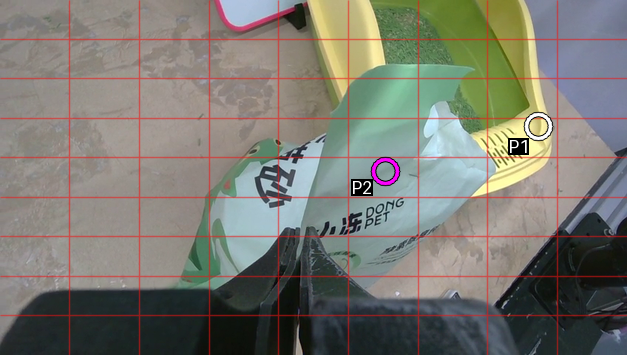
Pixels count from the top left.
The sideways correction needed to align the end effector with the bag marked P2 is 1.7 inches right.
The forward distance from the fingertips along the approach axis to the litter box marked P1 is 9.3 inches.
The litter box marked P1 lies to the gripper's right.
